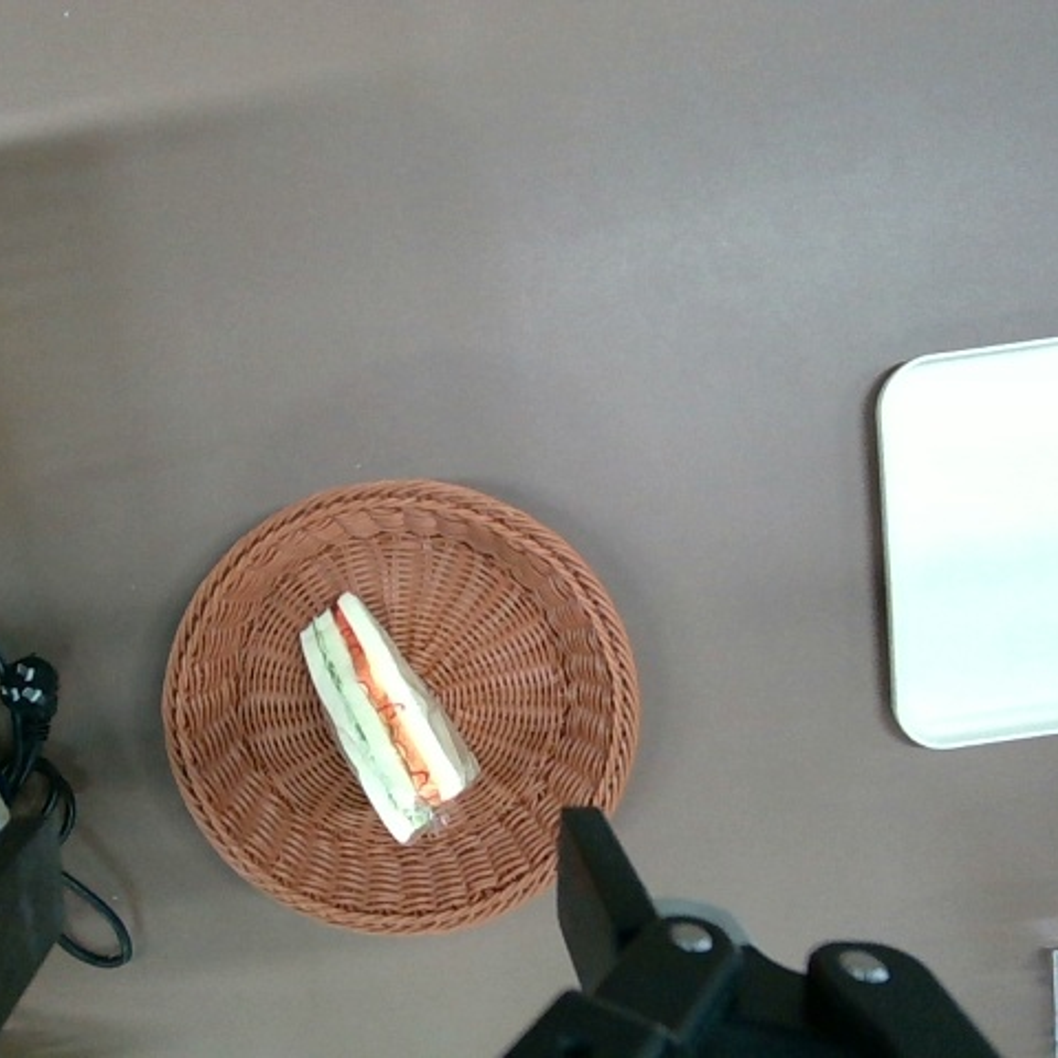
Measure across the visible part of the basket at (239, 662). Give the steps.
Actual span ≈ 29.1 cm
Opposite edges: (250, 880), (548, 529)
Span in pixels = √((548 − 250)² + (880 − 529)²) = 460 px
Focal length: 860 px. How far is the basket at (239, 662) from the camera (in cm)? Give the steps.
Depth = focal length × actual span / span in pixels = 860 × 29.1 / 460 = 54.4 cm
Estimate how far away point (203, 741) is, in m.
0.546
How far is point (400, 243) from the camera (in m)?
0.535
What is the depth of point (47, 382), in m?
0.547
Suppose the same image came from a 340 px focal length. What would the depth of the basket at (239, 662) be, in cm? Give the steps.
Depth = focal length × actual span / span in pixels = 340 × 29.1 / 460 = 21.5 cm
